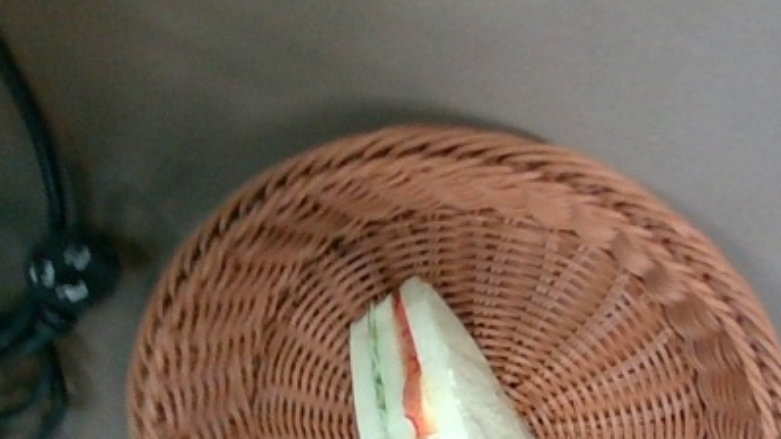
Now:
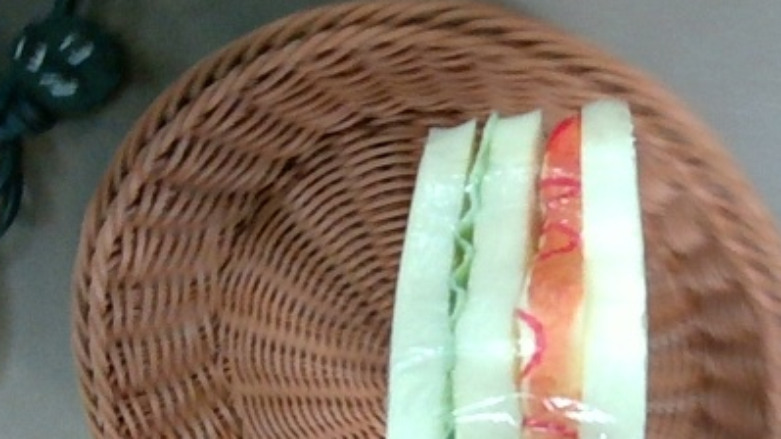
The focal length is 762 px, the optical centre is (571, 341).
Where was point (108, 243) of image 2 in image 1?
[152, 412]
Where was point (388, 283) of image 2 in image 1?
hidden
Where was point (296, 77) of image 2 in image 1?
[266, 230]
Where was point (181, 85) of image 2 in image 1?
[174, 266]
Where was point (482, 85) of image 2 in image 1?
[424, 189]
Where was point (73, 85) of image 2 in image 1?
[83, 287]
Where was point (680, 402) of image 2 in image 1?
[679, 402]
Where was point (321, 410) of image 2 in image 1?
out of view
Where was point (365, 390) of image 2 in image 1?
out of view
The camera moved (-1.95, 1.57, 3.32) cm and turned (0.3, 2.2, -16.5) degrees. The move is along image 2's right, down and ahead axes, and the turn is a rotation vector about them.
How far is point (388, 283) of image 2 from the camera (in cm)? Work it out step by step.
Match in image 1: hidden, so can't triangulate
Depth by eye ~ 31.8 cm
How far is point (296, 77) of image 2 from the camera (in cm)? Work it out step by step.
Match in image 1: (266, 230)
Lens distortion: small
With the camera's turn undone = (266, 230) rotated by (-0.3, -2.2, 16.5) degrees = (277, 145)
Parallax in y = 145 - 77 = 68 px
Pixels from centre = 145 - 341 = -196 px
Depth = (focal length * move down - pixels from centre * move ahead) / parallax = (762 * 1.57 - (-196) * 3.32) / 68 = (1196.34 - (-650.72)) / 68 = 1847.06 / 68 = 27.2 cm
